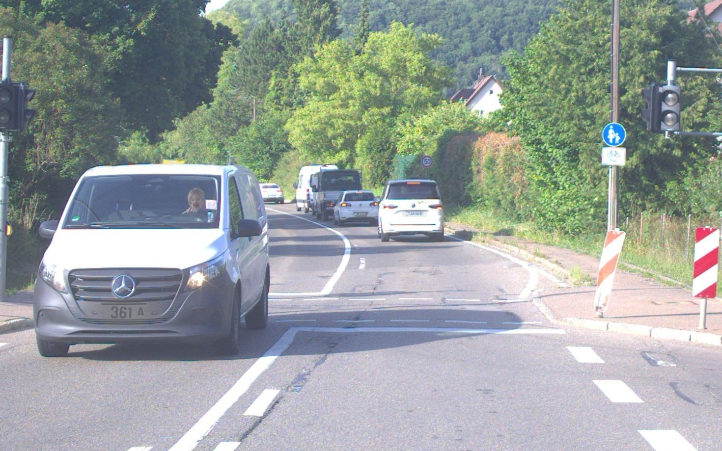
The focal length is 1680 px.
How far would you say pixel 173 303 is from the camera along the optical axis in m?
15.9

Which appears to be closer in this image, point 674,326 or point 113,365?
point 113,365

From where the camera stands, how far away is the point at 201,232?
16.6 metres

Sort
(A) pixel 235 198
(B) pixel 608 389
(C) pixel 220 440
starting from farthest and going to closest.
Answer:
(A) pixel 235 198
(B) pixel 608 389
(C) pixel 220 440

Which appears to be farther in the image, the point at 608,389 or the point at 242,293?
the point at 242,293

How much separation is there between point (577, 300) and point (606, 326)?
4239mm

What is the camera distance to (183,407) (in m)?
12.4

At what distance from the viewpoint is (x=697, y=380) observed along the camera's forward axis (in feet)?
46.5

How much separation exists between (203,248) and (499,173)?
166ft

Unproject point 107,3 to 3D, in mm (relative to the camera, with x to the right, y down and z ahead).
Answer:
(-9192, -8017, 61208)

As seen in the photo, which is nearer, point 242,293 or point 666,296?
point 242,293

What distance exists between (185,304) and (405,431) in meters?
5.47

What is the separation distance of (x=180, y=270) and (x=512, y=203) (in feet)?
158

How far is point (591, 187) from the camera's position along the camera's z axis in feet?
157

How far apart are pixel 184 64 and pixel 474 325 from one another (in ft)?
150

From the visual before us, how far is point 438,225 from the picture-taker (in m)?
50.3

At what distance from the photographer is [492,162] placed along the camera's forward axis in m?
68.6

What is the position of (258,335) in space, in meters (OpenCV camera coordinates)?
(-1.02, 1.10, 16.87)

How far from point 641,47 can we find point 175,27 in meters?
26.4

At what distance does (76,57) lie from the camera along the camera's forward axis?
39.3 metres

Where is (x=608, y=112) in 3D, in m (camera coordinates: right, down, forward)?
(6.57, -2.97, 44.46)

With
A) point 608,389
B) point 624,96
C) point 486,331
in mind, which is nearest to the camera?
point 608,389

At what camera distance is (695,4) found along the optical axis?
43.7 meters
